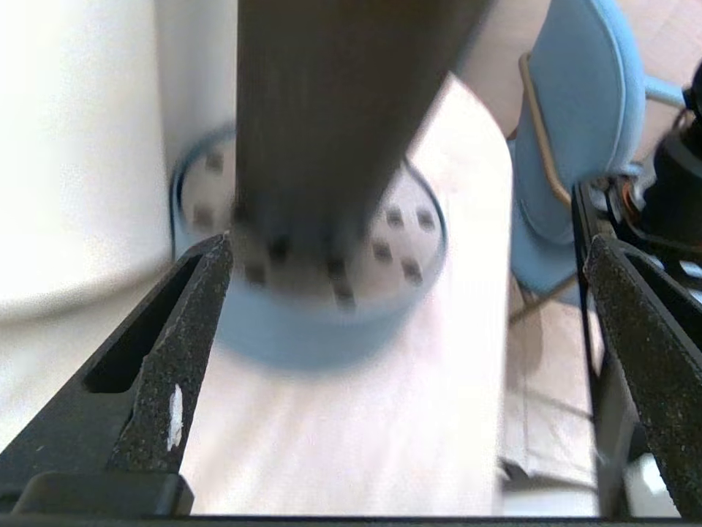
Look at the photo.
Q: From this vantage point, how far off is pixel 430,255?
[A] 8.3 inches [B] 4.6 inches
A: A
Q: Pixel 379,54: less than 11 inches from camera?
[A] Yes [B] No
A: A
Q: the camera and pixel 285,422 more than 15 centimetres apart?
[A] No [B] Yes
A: B
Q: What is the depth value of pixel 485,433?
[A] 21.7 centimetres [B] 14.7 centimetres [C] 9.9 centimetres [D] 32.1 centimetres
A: A
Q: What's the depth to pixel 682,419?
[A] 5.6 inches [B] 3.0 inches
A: B
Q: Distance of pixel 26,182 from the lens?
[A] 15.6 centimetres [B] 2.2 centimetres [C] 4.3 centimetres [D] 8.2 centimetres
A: A
